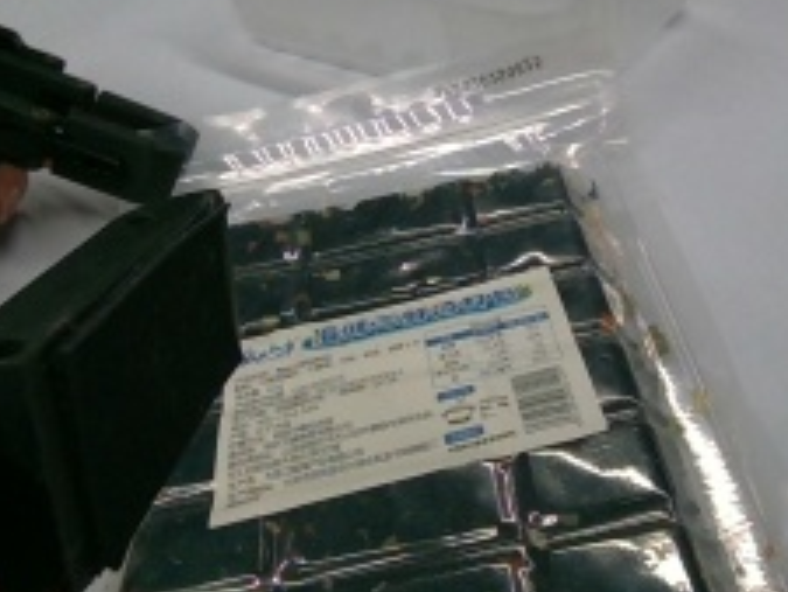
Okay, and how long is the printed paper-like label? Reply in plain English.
My estimate is 3.7 in.
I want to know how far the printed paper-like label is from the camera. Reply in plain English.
Maybe 7.7 in.
